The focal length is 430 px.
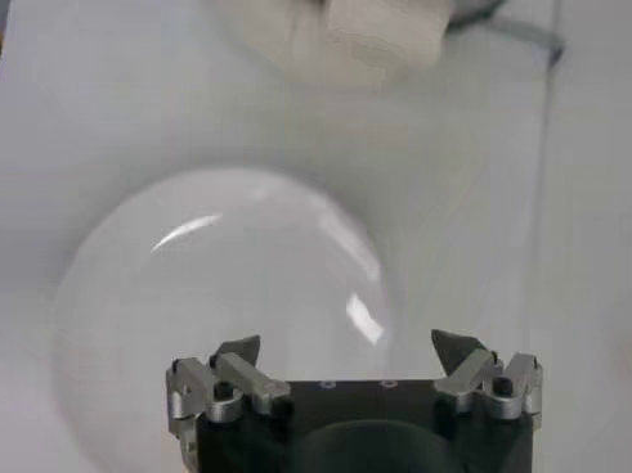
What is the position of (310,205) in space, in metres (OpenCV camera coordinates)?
(-0.005, -0.031, 0.419)

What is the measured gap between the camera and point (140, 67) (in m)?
0.397

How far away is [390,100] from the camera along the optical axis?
0.475m

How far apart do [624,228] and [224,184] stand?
0.553m

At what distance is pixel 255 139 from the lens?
0.427m

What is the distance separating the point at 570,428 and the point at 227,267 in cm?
49.4

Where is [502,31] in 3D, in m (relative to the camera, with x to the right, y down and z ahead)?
(0.235, -0.257, 0.526)

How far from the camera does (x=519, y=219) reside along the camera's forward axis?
0.525 m

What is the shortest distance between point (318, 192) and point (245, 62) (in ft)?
0.488

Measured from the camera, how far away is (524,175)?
53.0cm

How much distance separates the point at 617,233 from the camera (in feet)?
1.886

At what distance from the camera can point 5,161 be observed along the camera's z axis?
363 mm

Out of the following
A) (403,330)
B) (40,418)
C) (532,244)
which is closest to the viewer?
(40,418)

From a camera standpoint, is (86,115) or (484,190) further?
(484,190)

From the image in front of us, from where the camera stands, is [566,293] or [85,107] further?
[566,293]

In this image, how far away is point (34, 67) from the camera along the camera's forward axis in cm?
37.1

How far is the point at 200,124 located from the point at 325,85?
13.7 centimetres

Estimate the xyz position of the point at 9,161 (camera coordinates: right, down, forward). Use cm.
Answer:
(-25.8, -6.3, 36.3)

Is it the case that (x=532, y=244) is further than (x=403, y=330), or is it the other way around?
(x=532, y=244)

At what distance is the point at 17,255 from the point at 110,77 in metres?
0.175

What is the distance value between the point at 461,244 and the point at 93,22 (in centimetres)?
43.8

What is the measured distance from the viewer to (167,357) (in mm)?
391

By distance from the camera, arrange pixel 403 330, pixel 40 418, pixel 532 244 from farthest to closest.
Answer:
pixel 532 244 → pixel 403 330 → pixel 40 418
